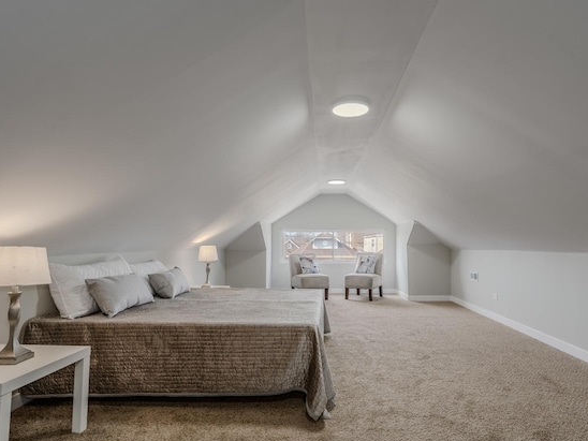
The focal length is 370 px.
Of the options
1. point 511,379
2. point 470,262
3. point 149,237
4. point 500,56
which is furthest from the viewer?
point 470,262

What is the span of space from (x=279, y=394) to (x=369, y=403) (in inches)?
23.7

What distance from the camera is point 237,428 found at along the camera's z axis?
2.12m

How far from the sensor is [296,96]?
250 centimetres

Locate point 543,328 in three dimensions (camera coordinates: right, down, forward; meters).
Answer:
(2.66, 1.15, 3.85)

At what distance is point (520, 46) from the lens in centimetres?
156

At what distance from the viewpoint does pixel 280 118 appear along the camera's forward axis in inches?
108

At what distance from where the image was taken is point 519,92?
1840mm

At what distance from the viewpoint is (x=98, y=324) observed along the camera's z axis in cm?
242

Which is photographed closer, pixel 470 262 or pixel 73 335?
pixel 73 335

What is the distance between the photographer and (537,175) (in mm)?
2460

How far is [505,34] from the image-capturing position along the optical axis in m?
1.54

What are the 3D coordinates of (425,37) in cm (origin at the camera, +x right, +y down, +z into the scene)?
(66, -92, 183)

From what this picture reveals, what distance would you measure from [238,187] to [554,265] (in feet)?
10.8

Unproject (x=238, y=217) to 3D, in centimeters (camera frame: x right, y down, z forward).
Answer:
(-79, -5, 534)

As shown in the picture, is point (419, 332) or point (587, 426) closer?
point (587, 426)

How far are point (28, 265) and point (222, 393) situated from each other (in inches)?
52.2

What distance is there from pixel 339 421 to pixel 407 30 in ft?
7.13

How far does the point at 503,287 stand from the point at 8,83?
17.1ft

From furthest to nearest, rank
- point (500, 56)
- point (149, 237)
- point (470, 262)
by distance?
point (470, 262) > point (149, 237) > point (500, 56)

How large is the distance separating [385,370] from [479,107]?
6.96ft

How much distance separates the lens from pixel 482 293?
5327 millimetres

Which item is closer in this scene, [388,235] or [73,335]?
[73,335]
